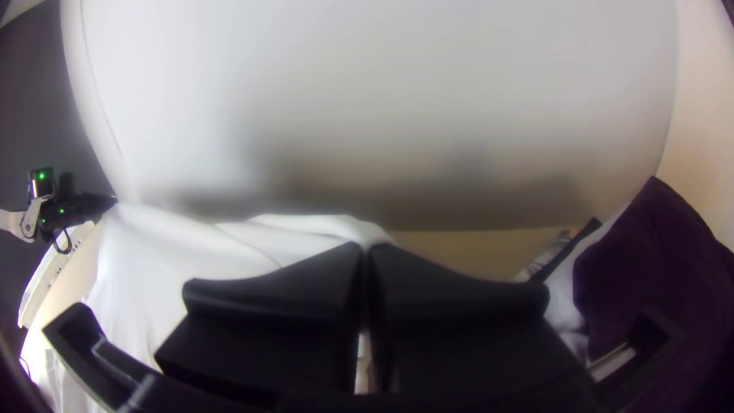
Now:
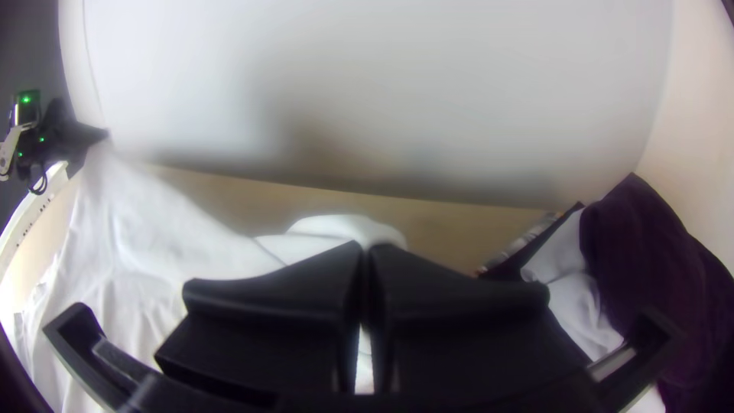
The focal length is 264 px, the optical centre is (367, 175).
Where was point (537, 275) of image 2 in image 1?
hidden
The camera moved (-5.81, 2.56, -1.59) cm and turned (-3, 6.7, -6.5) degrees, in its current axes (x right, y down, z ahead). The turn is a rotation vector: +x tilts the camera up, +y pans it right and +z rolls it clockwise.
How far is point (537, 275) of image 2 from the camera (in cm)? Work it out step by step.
In image 1: hidden, so can't triangulate
Depth by eye ≈ 14.6 cm
